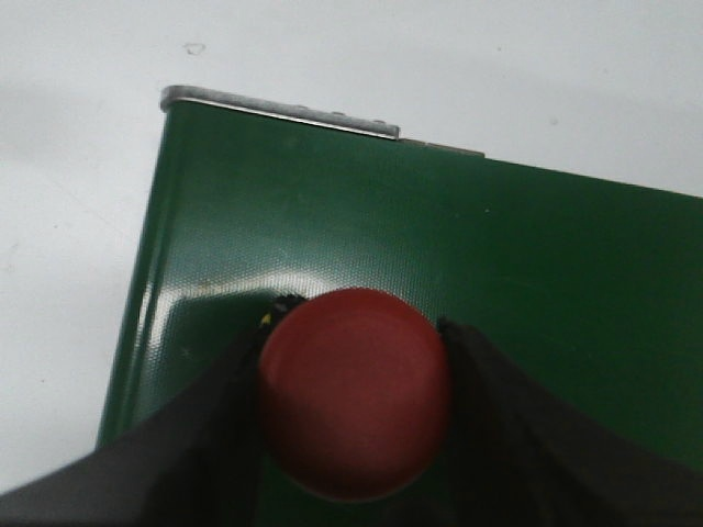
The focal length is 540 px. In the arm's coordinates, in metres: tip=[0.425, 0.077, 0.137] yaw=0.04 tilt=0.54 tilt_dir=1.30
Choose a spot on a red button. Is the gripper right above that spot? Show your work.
Red button: at (355, 370)
Going straight down, the gripper lands at: (350, 395)
Offset right in the picture ≈ -0.003 m
Offset up in the picture ≈ 0.006 m
Picture right, in the arm's axes = (cos(yaw), sin(yaw)) = (cos(0.04), sin(0.04)) = (0.999, 0.040)
Picture up, in the arm's axes = (-sin(yaw), cos(yaw)) = (-0.040, 0.999)
Move = offset right × picture right + offset up × picture up = -0.003 × (0.999, 0.040) + 0.006 × (-0.040, 0.999) = (-0.003, 0.006) m
Goal = tip + move = (0.425, 0.077) + (-0.003, 0.006) = (0.422, 0.083) m
Length of the move = √((-0.003)² + 0.006²) = 0.007 m
Lined up (within 0.02 m)? 0.007 < 0.02, so yes
